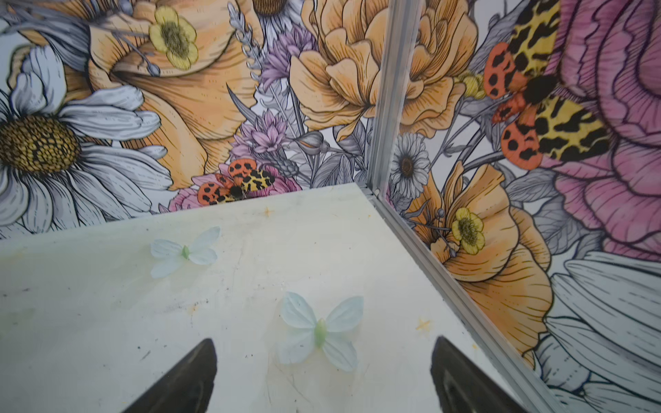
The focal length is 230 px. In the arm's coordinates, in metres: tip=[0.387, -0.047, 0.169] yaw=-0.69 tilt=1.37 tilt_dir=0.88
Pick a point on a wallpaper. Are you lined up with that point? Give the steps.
Wallpaper: at (524, 187)
Going straight down, the gripper lands: below the picture
Gap right in the picture: about 0.228 m
Gap up in the picture: about 0.181 m
Picture right, in the arm's axes = (cos(yaw), sin(yaw)) = (cos(-0.69), sin(-0.69)) = (0.771, -0.637)
Picture up, in the arm's axes = (-sin(yaw), cos(yaw)) = (0.637, 0.771)
Move = gap right * picture right + gap up * picture up = 0.228 * (0.771, -0.637) + 0.181 * (0.637, 0.771) = (0.291, -0.006) m
New position = tip + move = (0.387, -0.047) + (0.291, -0.006) = (0.678, -0.053) m
Length of the move = sqrt(0.291^2 + (-0.006)^2) = 0.291 m
Lined up (within 0.02 m)? 0.291 >= 0.02, so no
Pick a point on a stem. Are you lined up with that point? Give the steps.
Stem: at (494, 157)
Going straight down, the gripper lands: below the picture
Gap right in the picture: about 0.215 m
Gap up in the picture: about 0.225 m
Picture right, in the arm's axes = (cos(yaw), sin(yaw)) = (cos(-0.69), sin(-0.69)) = (0.771, -0.637)
Picture up, in the arm's axes = (-sin(yaw), cos(yaw)) = (0.637, 0.771)
Move = gap right * picture right + gap up * picture up = 0.215 * (0.771, -0.637) + 0.225 * (0.637, 0.771) = (0.309, 0.037) m
New position = tip + move = (0.387, -0.047) + (0.309, 0.037) = (0.696, -0.010) m
Length of the move = sqrt(0.309^2 + 0.037^2) = 0.311 m
Lined up (within 0.02 m)? 0.311 >= 0.02, so no
